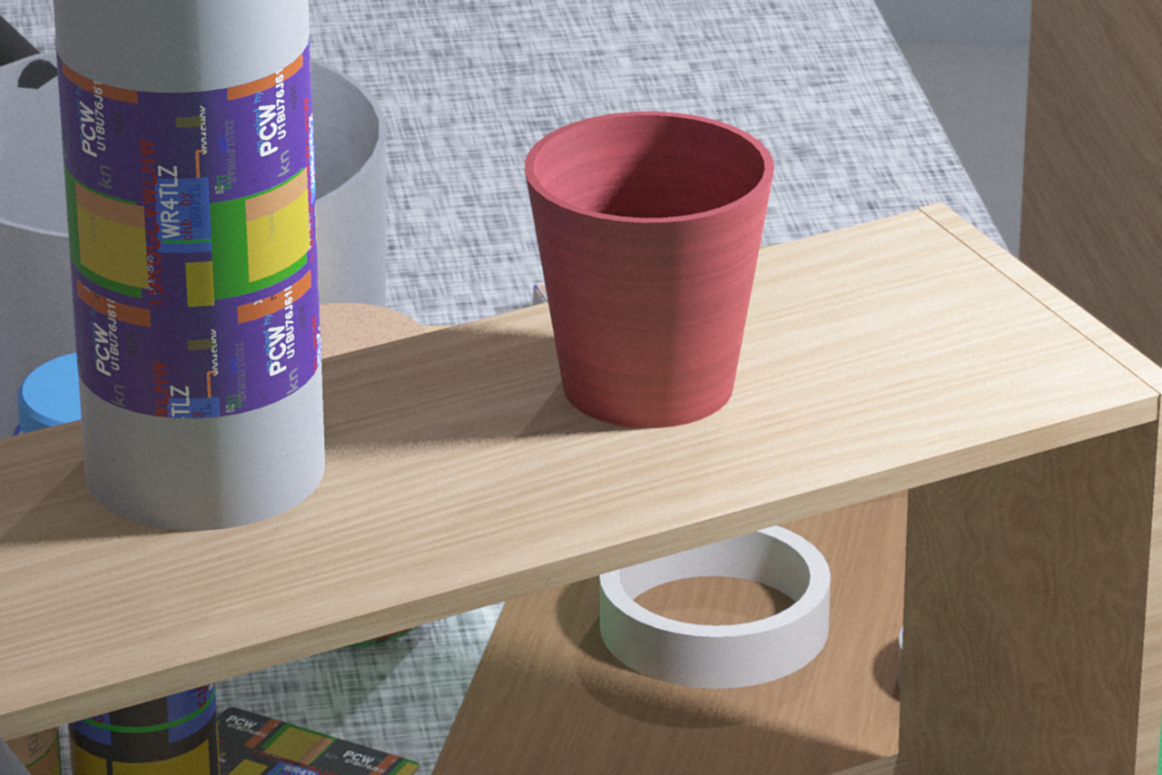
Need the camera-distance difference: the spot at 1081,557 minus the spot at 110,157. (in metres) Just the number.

0.20

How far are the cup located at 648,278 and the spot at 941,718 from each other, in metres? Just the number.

0.31

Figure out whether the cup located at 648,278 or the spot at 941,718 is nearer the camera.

cup located at 648,278

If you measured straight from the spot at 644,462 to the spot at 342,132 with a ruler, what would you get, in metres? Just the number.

0.59

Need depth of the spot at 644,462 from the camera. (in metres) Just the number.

1.42

